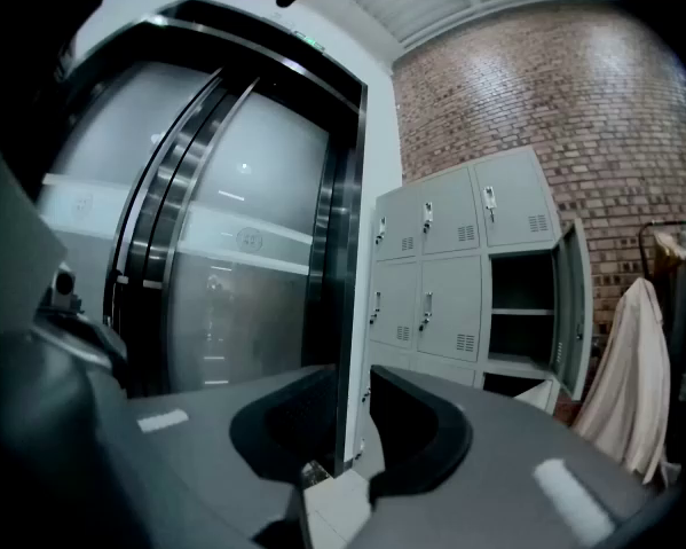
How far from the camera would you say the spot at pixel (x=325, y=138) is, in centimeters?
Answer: 117.6 cm
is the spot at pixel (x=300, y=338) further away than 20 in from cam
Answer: yes
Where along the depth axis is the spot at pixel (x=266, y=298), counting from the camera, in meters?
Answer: 0.865 m
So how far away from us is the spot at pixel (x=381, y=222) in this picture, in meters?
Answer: 1.013 m
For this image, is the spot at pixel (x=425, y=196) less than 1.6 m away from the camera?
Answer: yes
